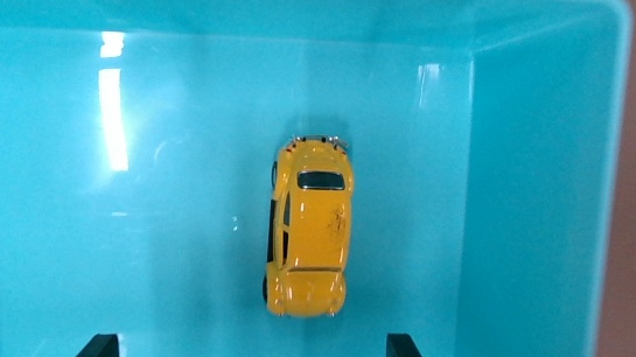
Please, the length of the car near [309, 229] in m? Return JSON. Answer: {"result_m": 0.099}
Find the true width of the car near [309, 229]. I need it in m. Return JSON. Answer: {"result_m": 0.046}
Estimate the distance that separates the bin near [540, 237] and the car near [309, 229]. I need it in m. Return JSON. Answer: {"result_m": 0.123}
